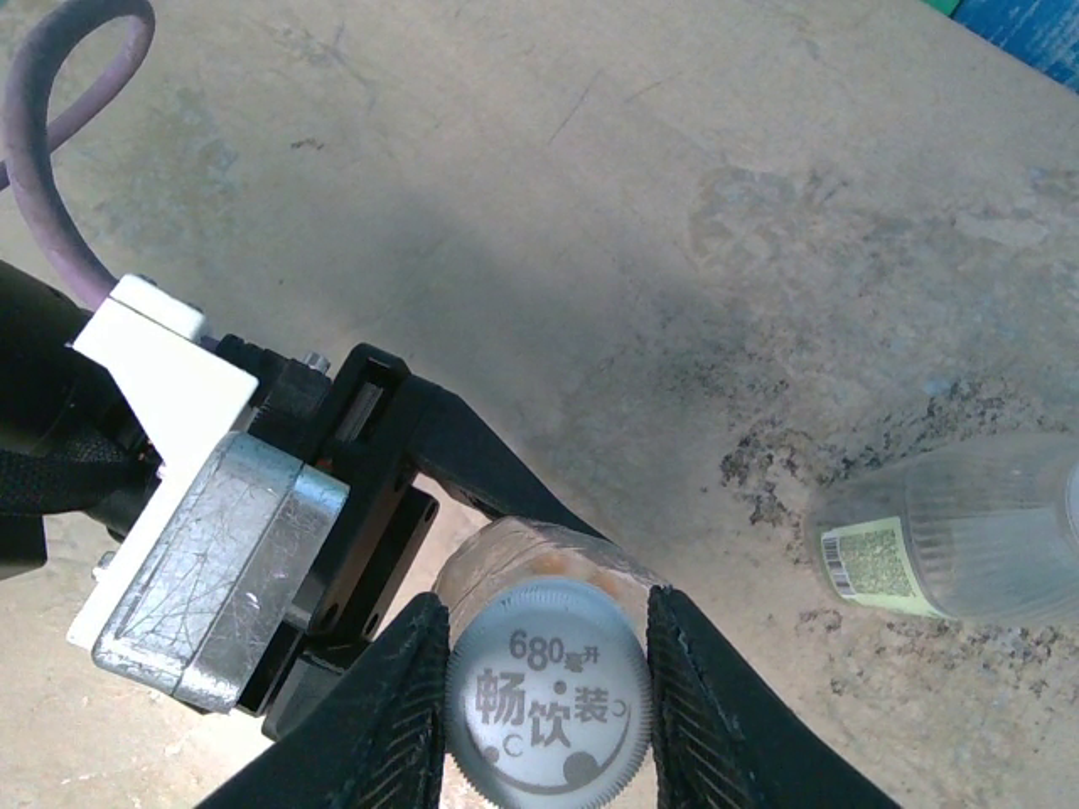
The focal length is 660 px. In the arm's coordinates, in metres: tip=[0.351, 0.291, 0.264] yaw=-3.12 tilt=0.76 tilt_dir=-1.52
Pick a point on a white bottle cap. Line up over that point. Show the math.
White bottle cap: at (548, 690)
Going straight down, the gripper lands at: (550, 625)
Offset right in the image ≈ 0.001 m
Offset up in the image ≈ -0.008 m
Image right, in the arm's axes = (cos(yaw), sin(yaw)) = (cos(-3.12), sin(-3.12)) = (-1.000, -0.022)
Image up, in the arm's axes = (-sin(yaw), cos(yaw)) = (0.022, -1.000)
Move = offset right × image right + offset up × image up = 0.001 × (-1.000, -0.022) + (-0.008) × (0.022, -1.000) = (-0.001, 0.008) m
Goal = tip + move = (0.351, 0.291) + (-0.001, 0.008) = (0.350, 0.299) m
Length of the move = √((-0.001)² + 0.008²) = 0.008 m
Lined up already (within 0.02 m)? 0.008 < 0.02, so yes
